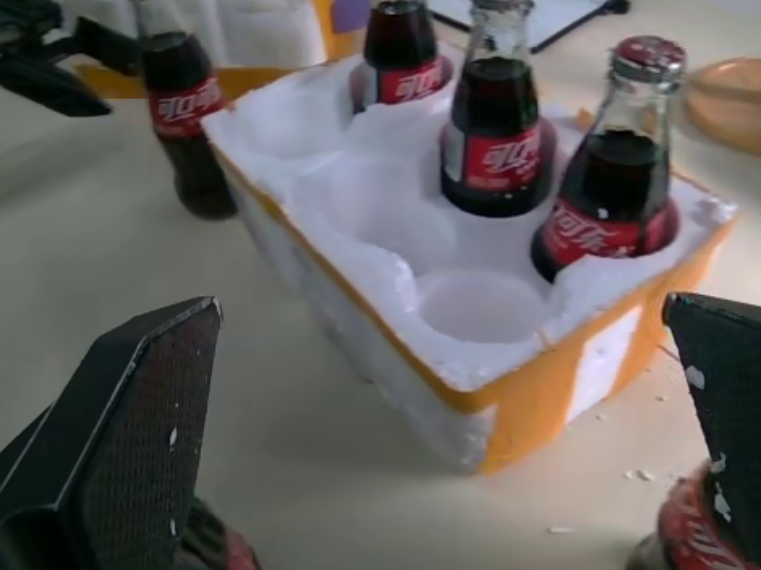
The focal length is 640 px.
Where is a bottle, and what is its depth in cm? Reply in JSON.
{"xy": [182, 85], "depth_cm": 40.1}
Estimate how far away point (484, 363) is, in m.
0.238
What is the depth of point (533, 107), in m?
0.314
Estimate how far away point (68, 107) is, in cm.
43.3
